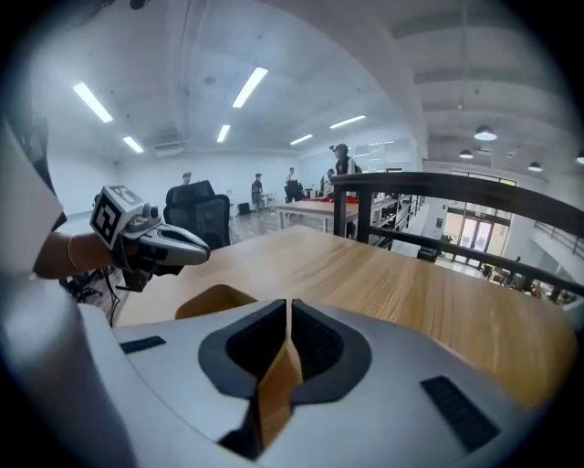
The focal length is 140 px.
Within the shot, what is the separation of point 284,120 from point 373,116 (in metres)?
3.071

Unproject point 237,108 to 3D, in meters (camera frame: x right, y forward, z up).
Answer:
(-1.532, 3.085, 3.637)

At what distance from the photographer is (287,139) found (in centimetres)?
555.3

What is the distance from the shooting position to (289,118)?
4076mm

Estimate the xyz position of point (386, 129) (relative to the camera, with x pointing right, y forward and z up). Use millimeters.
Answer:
(3120, 3311, 3347)

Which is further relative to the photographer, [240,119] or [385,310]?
[240,119]

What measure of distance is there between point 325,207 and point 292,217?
125.08 inches

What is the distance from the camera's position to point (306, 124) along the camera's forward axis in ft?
15.343

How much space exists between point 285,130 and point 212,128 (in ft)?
9.154

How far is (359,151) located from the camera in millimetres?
4295

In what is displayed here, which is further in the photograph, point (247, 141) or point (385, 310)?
point (247, 141)

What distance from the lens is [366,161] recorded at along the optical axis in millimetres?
4280

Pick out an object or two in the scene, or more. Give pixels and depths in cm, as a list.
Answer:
- container (214, 300): 23.6 cm

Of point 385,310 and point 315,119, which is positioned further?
point 315,119

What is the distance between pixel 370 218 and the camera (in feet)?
1.820

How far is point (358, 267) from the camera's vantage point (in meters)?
0.361

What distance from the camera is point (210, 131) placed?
3.758 m

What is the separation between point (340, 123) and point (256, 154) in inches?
138.44
